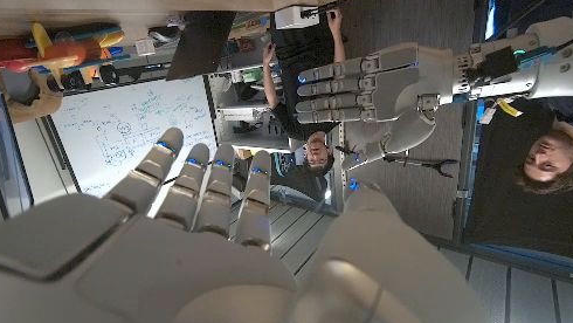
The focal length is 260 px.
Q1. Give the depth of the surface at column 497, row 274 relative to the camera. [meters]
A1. 1.763

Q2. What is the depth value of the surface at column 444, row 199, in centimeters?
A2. 197.2

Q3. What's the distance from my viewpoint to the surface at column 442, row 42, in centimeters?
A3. 160.9

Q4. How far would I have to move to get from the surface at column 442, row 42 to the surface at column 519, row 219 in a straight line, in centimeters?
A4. 110.0

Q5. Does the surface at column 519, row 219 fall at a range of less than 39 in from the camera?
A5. No.

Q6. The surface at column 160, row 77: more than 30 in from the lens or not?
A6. Yes.

